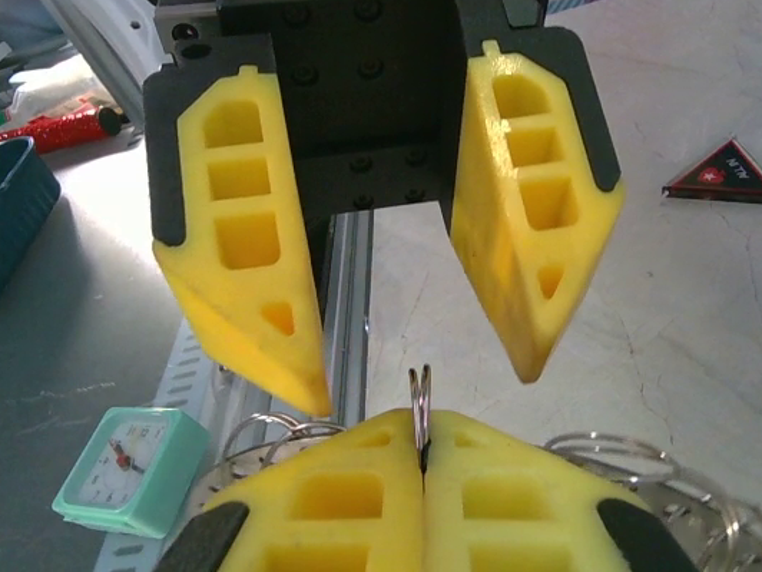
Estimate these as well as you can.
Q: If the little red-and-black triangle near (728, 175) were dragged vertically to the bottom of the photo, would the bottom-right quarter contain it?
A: yes
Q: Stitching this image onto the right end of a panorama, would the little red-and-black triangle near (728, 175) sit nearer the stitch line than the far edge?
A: no
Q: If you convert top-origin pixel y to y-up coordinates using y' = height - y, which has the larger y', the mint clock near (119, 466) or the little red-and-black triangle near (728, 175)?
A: the little red-and-black triangle
